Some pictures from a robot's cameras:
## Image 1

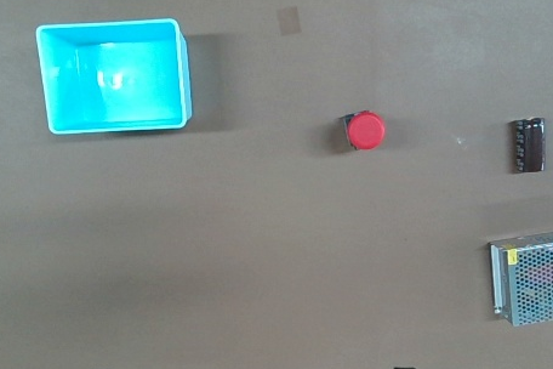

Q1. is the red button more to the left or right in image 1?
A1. right

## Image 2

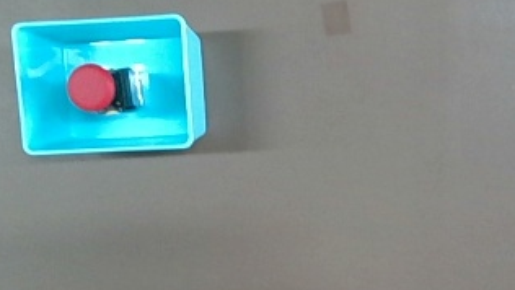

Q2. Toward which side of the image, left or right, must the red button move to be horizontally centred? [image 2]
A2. right

